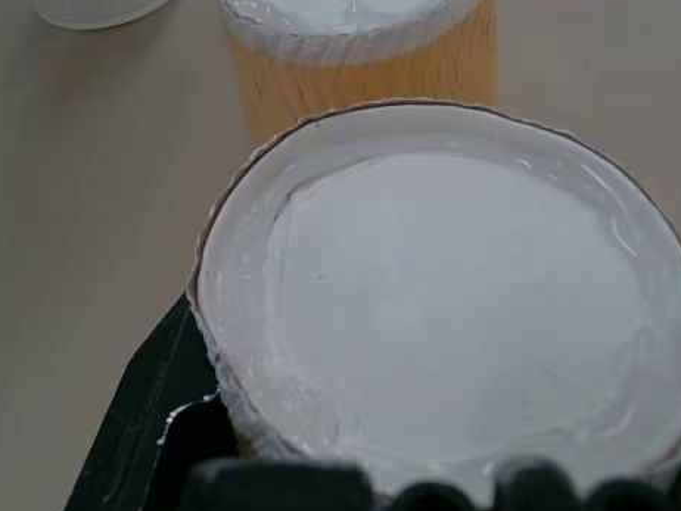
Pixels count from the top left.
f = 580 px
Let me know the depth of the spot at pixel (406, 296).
2.7 in
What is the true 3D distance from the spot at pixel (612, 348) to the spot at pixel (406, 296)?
0.9 in
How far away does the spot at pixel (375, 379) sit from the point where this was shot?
2.5 in
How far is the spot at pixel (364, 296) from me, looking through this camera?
2.7 in
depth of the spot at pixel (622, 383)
2.4 in
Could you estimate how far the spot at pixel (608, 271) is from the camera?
2.7 in
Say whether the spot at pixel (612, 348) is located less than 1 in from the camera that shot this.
No
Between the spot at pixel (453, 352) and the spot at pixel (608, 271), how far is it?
0.8 in
